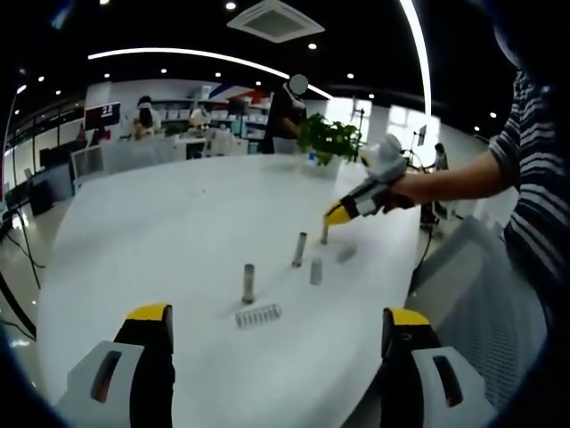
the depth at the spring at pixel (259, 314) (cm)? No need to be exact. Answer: 20
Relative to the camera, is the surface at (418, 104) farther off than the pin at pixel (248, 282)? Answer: yes
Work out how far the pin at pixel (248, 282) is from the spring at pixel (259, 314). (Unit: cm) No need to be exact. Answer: 4
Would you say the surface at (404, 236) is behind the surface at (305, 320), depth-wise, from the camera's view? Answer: yes
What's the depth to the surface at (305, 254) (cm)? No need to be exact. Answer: 33
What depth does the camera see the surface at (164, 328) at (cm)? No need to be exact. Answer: 7
